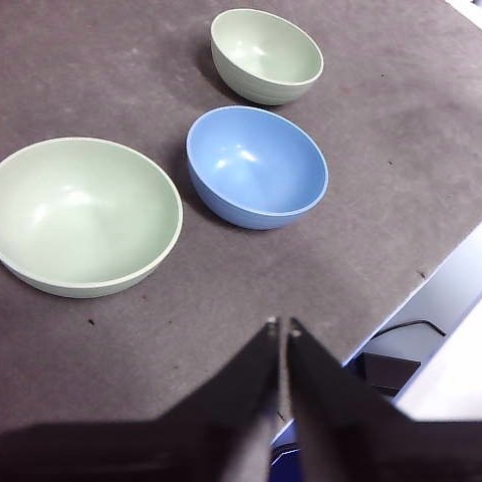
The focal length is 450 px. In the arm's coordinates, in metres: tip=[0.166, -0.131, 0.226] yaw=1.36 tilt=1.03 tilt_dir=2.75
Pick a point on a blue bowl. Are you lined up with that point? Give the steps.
Blue bowl: at (257, 168)
Where the gripper would land if it went straight down: (187, 478)
Error right in the image ≈ 0.035 m
Error up in the image ≈ 0.293 m
Image right, in the arm's axes = (cos(yaw), sin(yaw)) = (cos(1.36), sin(1.36)) = (0.209, 0.978)
Image up, in the arm's axes = (-sin(yaw), cos(yaw)) = (-0.978, 0.209)
Move = error right × image right + error up × image up = 0.035 × (0.209, 0.978) + 0.293 × (-0.978, 0.209) = (-0.279, 0.095) m
Target = tip + move = (0.166, -0.131) + (-0.279, 0.095) = (-0.113, -0.036) m
Length of the move = √((-0.279)² + 0.095²) = 0.295 m
Lined up (within 0.02 m)? 0.295 ≥ 0.02, so no
